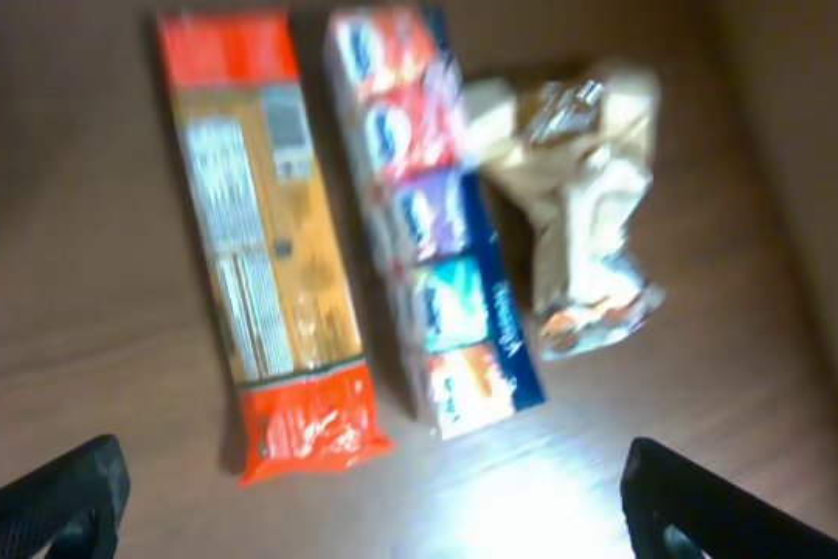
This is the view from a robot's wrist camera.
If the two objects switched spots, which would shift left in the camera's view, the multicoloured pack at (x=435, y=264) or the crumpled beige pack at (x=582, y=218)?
The crumpled beige pack
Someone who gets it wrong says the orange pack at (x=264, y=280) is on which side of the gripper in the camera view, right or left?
Right
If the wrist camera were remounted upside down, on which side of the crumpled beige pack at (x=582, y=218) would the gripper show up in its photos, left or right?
Right
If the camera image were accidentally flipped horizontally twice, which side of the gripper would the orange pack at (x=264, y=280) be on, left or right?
Left
